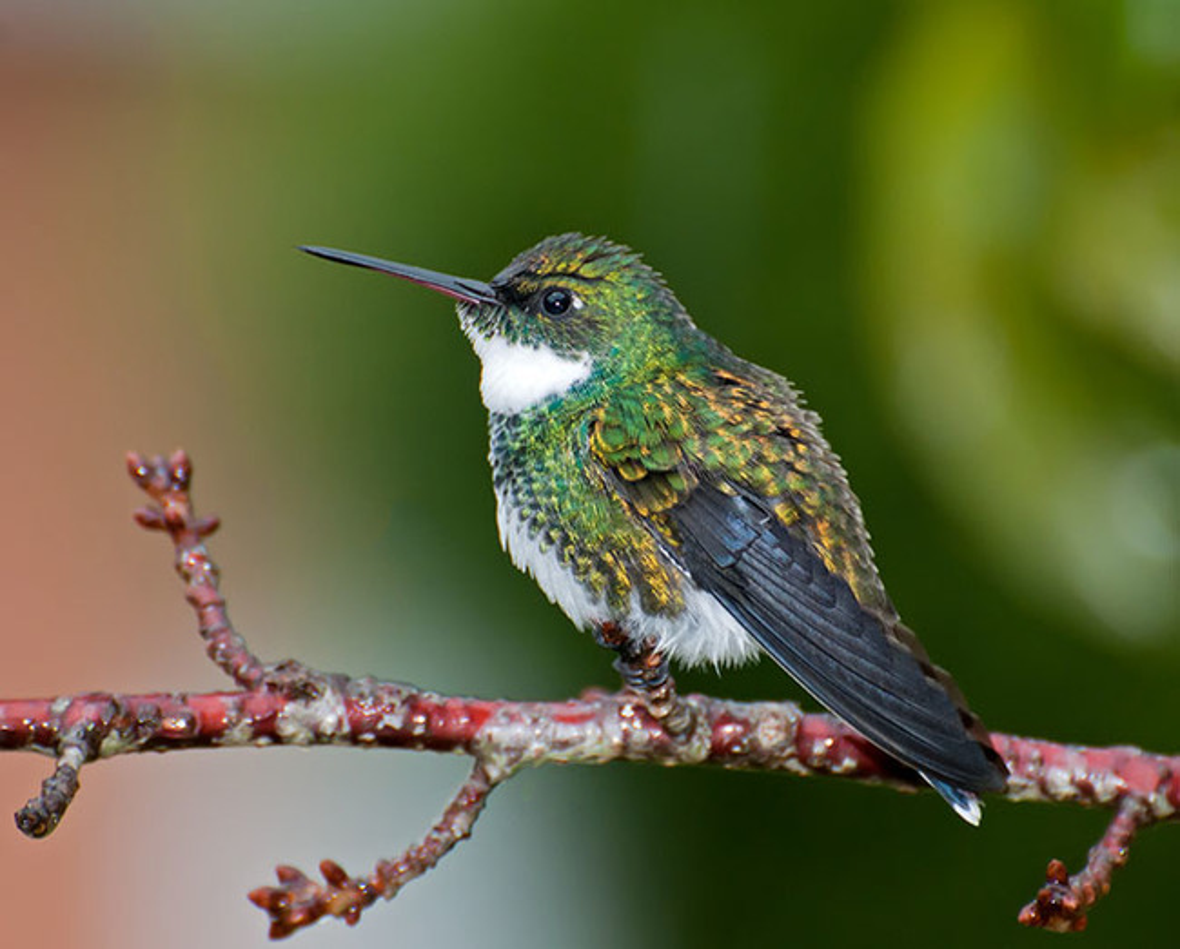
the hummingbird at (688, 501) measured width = 3.5 cm.
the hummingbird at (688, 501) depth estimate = 26.3 cm.
